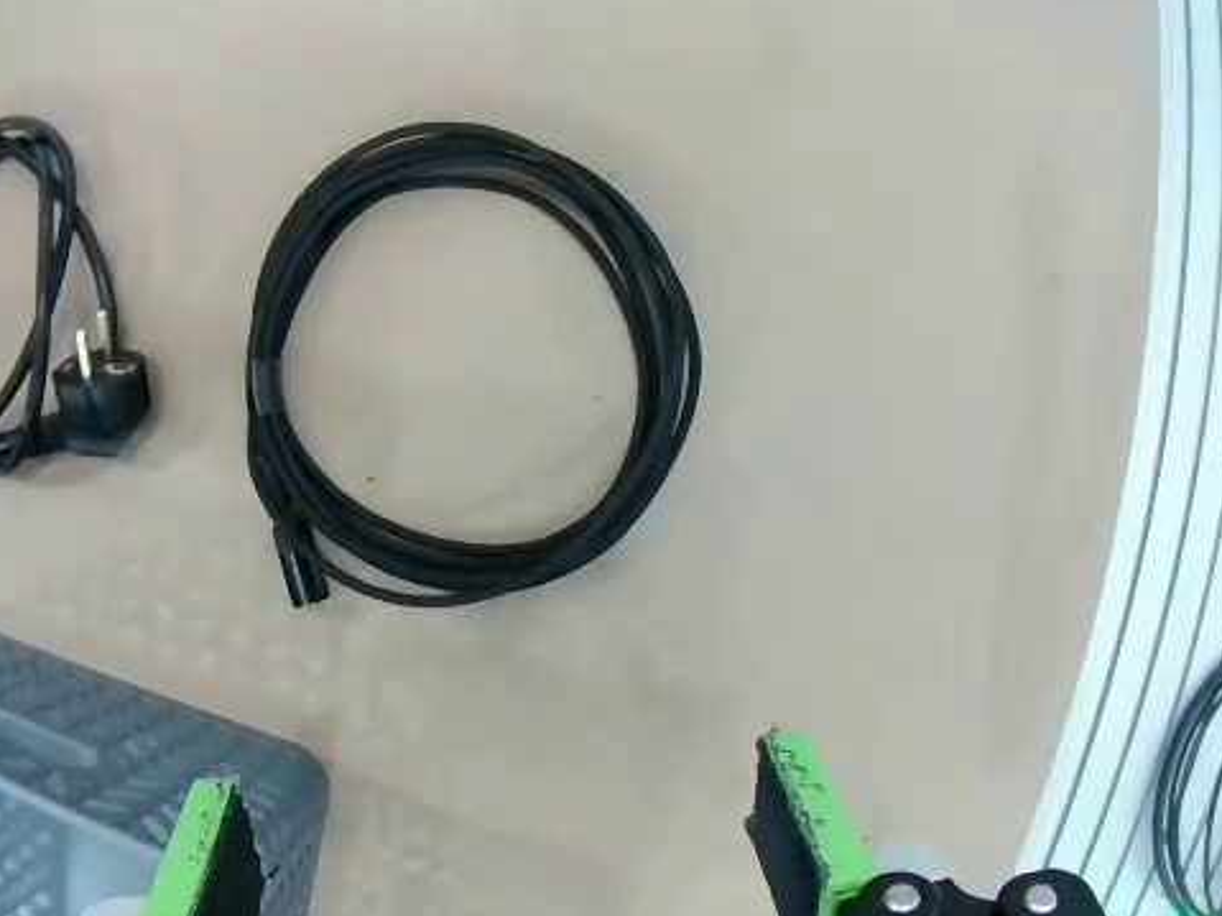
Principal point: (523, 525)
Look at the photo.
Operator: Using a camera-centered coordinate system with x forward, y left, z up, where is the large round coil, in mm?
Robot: (331, 20, 58)
